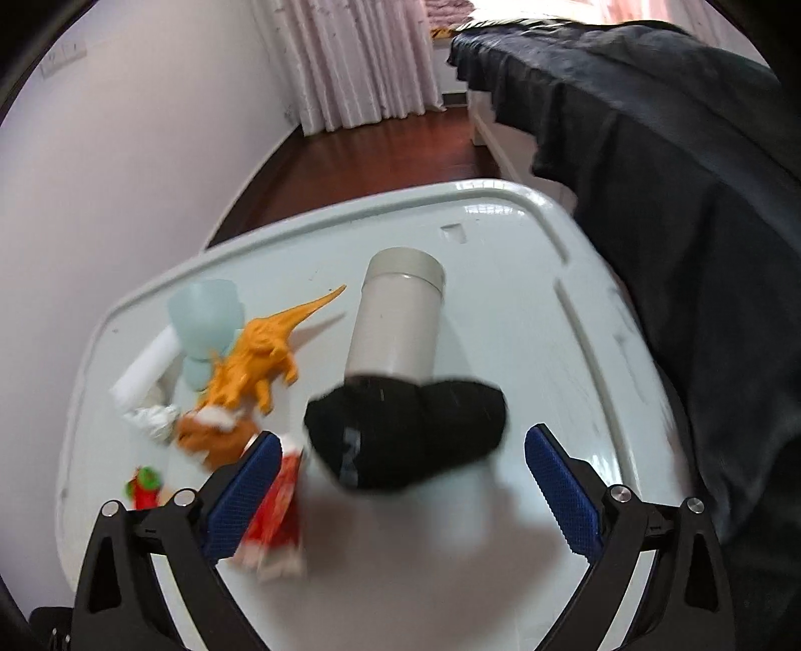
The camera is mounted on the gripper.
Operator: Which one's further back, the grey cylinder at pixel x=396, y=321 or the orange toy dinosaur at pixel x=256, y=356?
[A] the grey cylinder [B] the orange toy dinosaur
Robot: [B] the orange toy dinosaur
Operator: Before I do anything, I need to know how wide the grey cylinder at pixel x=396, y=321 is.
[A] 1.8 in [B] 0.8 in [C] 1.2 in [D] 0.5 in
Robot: [A] 1.8 in
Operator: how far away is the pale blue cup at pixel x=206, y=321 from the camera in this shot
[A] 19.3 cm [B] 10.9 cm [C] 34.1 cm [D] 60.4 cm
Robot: [A] 19.3 cm
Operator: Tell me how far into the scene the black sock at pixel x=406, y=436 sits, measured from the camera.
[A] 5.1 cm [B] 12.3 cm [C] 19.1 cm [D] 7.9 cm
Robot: [B] 12.3 cm
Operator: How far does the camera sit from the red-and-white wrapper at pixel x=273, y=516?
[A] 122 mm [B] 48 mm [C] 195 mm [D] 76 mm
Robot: [A] 122 mm
